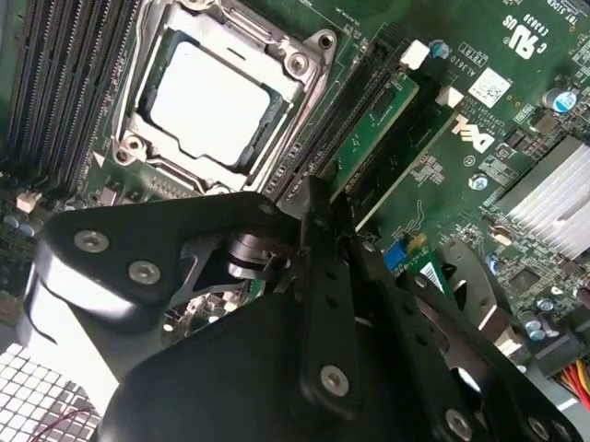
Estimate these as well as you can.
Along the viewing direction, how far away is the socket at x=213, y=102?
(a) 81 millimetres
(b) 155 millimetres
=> b
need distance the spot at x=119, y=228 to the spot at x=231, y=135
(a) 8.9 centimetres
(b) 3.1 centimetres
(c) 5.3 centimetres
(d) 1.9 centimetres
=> a
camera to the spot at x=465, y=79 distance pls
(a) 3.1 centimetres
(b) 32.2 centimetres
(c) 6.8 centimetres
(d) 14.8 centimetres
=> d
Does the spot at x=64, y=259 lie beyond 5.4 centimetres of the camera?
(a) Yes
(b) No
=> a
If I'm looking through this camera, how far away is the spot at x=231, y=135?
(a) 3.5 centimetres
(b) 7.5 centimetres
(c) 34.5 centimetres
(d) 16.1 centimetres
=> d
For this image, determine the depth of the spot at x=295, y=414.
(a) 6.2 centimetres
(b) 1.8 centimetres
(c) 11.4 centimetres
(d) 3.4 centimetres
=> a
